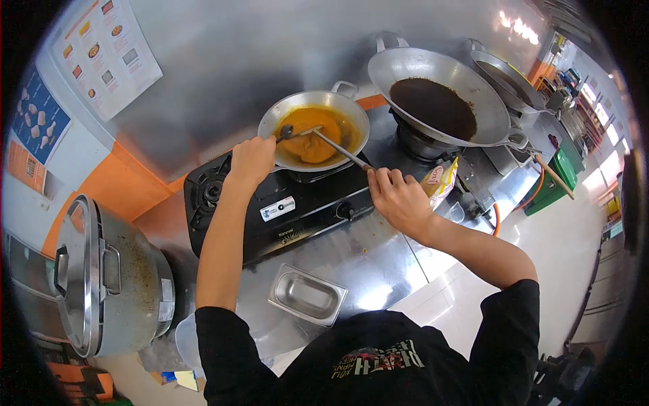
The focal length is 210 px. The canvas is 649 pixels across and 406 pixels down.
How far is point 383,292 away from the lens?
20.97 inches

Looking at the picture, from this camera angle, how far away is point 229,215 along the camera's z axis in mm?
299

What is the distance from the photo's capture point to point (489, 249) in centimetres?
24.0

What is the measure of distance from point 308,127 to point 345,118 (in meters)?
0.115

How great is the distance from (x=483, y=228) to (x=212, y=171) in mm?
952

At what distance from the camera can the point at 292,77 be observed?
0.878m

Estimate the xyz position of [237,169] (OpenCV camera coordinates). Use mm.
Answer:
(-142, -55, 324)

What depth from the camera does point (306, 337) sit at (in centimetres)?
48.8

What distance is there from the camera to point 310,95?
576 mm

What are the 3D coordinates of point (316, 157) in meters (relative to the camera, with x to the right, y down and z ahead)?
(-0.017, -0.121, 0.557)

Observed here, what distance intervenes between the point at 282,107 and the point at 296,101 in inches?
1.76

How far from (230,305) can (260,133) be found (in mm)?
428

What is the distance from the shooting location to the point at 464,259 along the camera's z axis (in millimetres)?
263

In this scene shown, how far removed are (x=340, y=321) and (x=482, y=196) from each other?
0.601 m

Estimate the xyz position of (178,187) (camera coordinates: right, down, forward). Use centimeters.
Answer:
(-62.0, -6.2, 73.6)

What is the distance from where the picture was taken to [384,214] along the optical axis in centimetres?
31.7

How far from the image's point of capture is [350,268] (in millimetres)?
566

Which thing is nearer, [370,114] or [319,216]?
[319,216]

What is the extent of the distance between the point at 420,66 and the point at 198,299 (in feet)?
3.180
